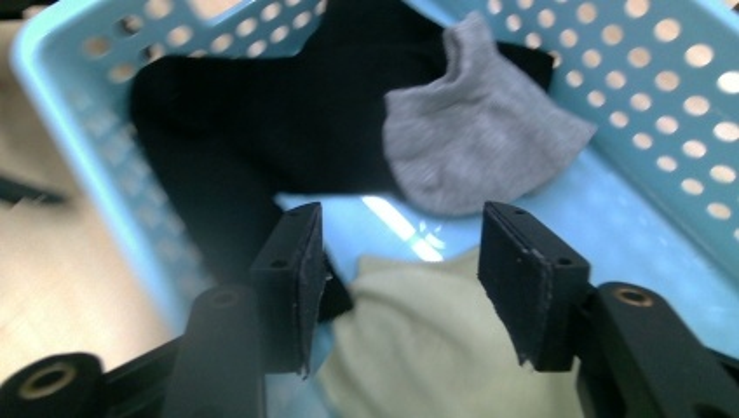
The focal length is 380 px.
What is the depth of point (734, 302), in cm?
18.0
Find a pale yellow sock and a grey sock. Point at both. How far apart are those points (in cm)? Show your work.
Pale yellow sock: pixel (419, 349), depth: about 16.9 cm
Grey sock: pixel (478, 147), depth: about 17.4 cm
Offset across the image: about 9.5 cm
Depth offset = 17.4 - 16.9 = 0.5 cm
Straight-line distance = sqrt(offset across the image^2 + depth offset^2) = sqrt(9.5^2 + 0.5^2) = 9.5 cm
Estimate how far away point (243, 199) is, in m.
0.180
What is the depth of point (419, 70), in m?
0.200
